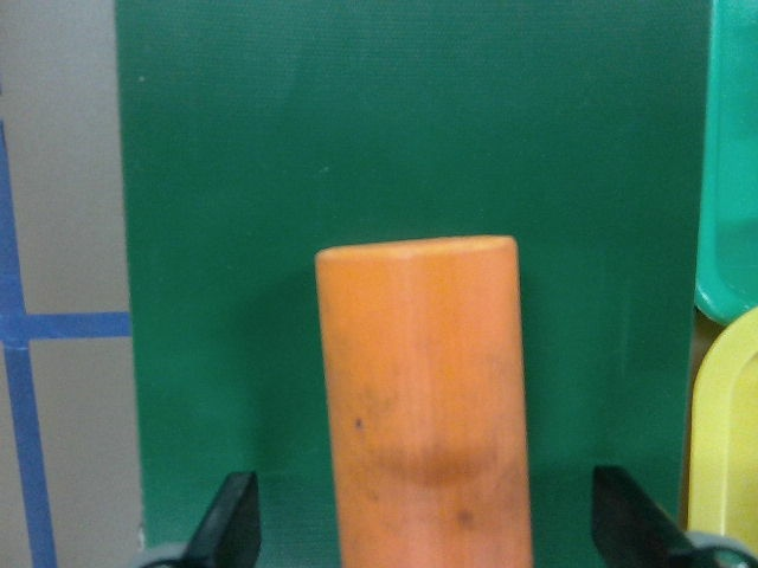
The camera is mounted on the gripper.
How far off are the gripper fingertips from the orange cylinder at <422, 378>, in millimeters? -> approx. 57 millimeters
